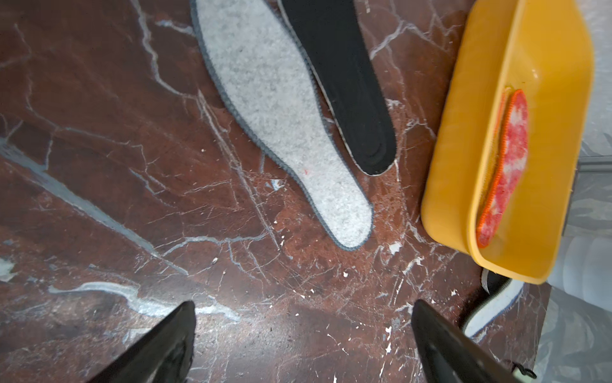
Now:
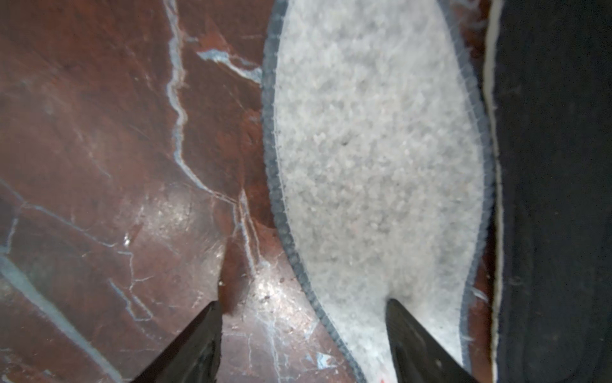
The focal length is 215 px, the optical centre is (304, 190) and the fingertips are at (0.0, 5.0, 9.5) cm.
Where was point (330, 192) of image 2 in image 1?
[243, 75]
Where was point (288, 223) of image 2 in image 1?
[229, 97]
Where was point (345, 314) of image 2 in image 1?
[275, 140]
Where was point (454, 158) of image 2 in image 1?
[287, 51]
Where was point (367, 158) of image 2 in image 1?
[253, 56]
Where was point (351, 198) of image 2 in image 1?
[253, 76]
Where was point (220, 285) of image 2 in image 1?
[203, 151]
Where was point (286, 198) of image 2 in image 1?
[223, 84]
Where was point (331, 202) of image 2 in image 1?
[245, 80]
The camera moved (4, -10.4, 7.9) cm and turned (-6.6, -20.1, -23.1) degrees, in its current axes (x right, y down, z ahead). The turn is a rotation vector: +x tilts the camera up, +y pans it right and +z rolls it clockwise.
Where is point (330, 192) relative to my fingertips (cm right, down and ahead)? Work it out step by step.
Same point in image 1: (243, 75)
Lens distortion: small, but non-square pixels can throw off triangulation
Estimated depth ≈ 7.9 cm
Right of the camera = (x - centre x) × depth / focal length = (330 - 304) × 7.9 / 215 = 1.0 cm
Down from the camera = (y - centre y) × depth / focal length = (192 - 190) × 7.9 / 215 = 0.1 cm
Offset = (right, down, depth) - fingertips = (1.0, 0.1, 7.9) - (0.0, 5.0, 9.5) = (1.0, -4.9, -1.6) cm
Would the fingertips close on that exact spot? no
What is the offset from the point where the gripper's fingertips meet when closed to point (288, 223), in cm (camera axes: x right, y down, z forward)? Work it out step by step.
Same point in image 1: (229, 97)
Lens distortion: small, but non-square pixels can throw off triangulation
Estimated depth ≈ 8.3 cm
Right of the camera = (x - centre x) × depth / focal length = (288 - 304) × 8.3 / 215 = -0.6 cm
Down from the camera = (y - centre y) × depth / focal length = (223 - 190) × 8.3 / 215 = 1.3 cm
Offset = (right, down, depth) - fingertips = (-0.6, 1.3, 8.3) - (0.0, 5.0, 9.5) = (-0.6, -3.7, -1.2) cm
Would the fingertips close on that exact spot? no
